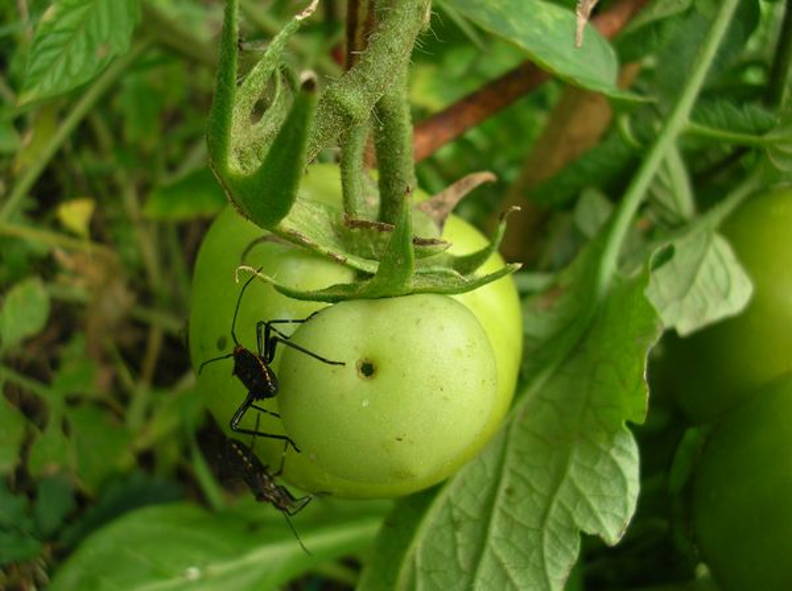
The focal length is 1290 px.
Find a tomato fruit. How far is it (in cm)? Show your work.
Pixel: (281, 308)
Edge pixels: (192, 300), (516, 376)
Apparent size = √((516 - 192)² + (376 - 300)²) = 333 px
Physical size ≈ 6.0 cm
Depth = focal length · physical size / apparent size = 1290 · 6.0 / 333 = 23.2 cm
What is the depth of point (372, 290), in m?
0.201
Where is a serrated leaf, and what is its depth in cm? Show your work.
Pixel: (540, 463)
Edge pixels: (450, 587), (651, 308)
Apparent size = √((651 - 450)² + (587 - 308)²) = 344 px
Physical size ≈ 6.8 cm
Depth = focal length · physical size / apparent size = 1290 · 6.8 / 344 = 25.5 cm
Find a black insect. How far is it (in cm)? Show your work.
Pixel: (260, 367)
Edge pixels: (255, 434), (260, 269)
Apparent size = √((260 - 255)² + (434 - 269)²) = 165 px
Physical size ≈ 2.8 cm
Depth = focal length · physical size / apparent size = 1290 · 2.8 / 165 = 21.9 cm
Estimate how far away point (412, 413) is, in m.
0.198
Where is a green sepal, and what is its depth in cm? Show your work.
Pixel: (415, 286)
Edge pixels: (238, 268), (520, 265)
Apparent size = √((520 - 238)² + (268 - 265)²) = 282 px
Physical size ≈ 4.5 cm
Depth = focal length · physical size / apparent size = 1290 · 4.5 / 282 = 20.6 cm
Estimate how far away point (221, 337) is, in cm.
22.6
